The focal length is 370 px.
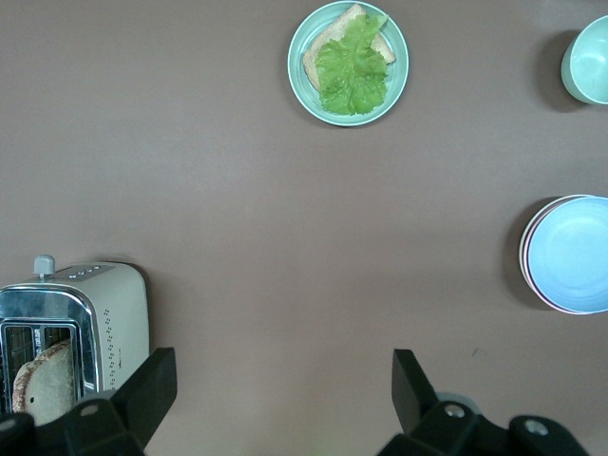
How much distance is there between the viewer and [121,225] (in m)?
0.651

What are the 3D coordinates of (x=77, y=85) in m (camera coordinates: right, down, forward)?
(-0.392, -0.249, 0.623)

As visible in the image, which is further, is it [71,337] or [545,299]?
[545,299]

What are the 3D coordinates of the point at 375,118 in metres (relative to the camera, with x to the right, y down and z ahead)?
(0.115, -0.191, 0.615)

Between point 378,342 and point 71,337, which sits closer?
point 71,337

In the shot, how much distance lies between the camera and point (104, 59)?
618mm

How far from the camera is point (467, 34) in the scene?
617 mm

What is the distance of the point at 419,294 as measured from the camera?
668 millimetres

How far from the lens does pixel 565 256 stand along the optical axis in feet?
2.102

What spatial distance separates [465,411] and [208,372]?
0.658 meters

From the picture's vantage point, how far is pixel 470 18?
2.014 ft

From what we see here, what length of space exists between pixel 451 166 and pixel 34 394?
0.701 metres

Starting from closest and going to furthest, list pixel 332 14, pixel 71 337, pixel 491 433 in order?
1. pixel 491 433
2. pixel 71 337
3. pixel 332 14

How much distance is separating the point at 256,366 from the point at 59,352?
318mm

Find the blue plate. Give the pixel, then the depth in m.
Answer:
(570, 255), 0.640 m

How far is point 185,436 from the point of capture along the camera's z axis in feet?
2.293

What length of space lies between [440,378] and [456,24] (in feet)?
2.064

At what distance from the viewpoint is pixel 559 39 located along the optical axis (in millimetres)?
618
